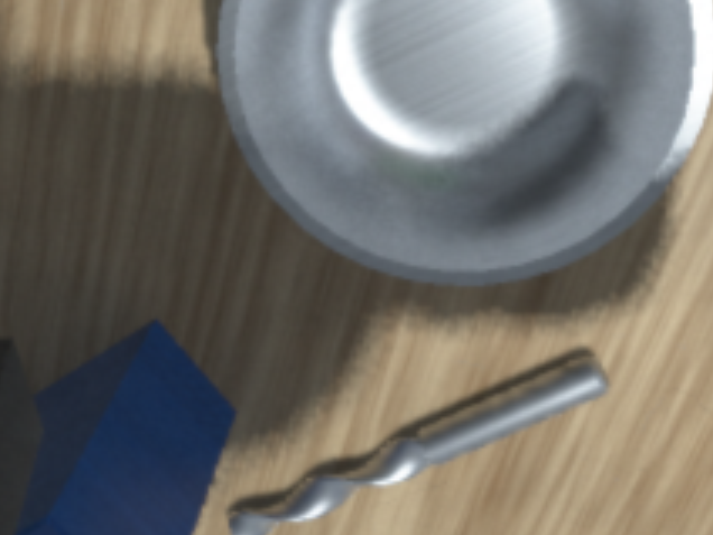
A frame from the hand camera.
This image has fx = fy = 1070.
Compute the depth of the spot at (x=536, y=254) in camera coordinates. 195 millimeters.
Could you check if the bowl @ (x=465, y=45) is closer to the camera than 100 millimeters? (yes/no) No.
Checking: how far is the box @ (x=89, y=519) from my camera right now? 186 millimeters.
Would you say the spot at (x=149, y=176) is behind the spot at (x=28, y=506), depth-wise, from the camera's view? (yes/no) Yes.
How much distance separates the camera from the spot at (x=654, y=92)? 185 millimeters.
Tell me how far it is between the box @ (x=89, y=519) and the bowl @ (x=465, y=45). 106 millimeters.
dist the spot at (x=654, y=92) to the spot at (x=28, y=506)? 130 millimeters.
